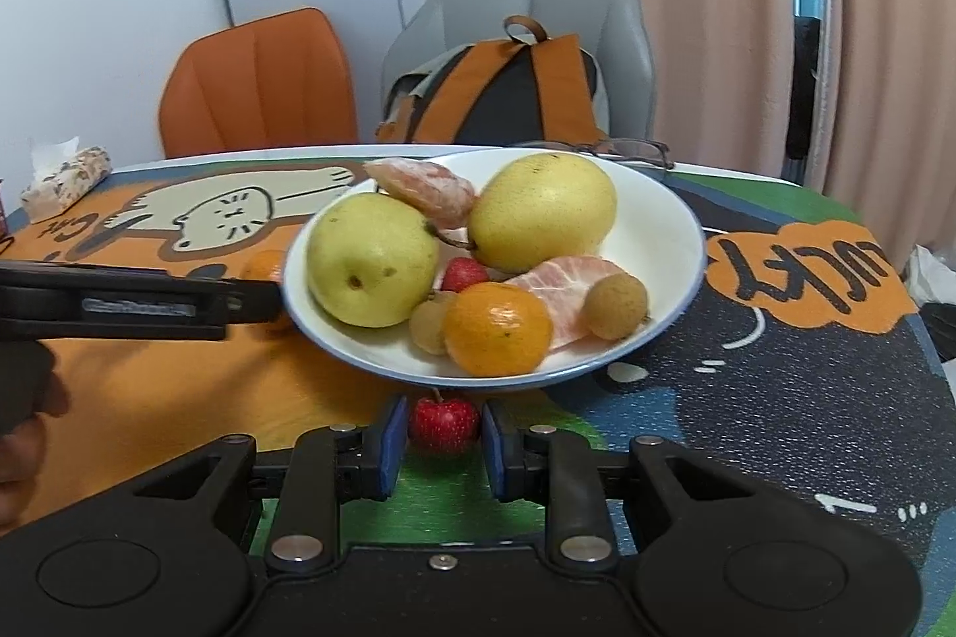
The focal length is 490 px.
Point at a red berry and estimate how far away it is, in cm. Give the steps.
Position in the image: (459, 268)
Edge pixels: (442, 280), (481, 265)
Apparent size = √((481 − 442)² + (280 − 265)²) = 42 px
Real size ≈ 2.0 cm
Depth = focal length × real size / apparent size = 490 × 2.0 / 42 = 23.3 cm
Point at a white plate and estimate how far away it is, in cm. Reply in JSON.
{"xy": [657, 238], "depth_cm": 23.0}
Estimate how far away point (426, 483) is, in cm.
17.2
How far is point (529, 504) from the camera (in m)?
0.159
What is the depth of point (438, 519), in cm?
15.9
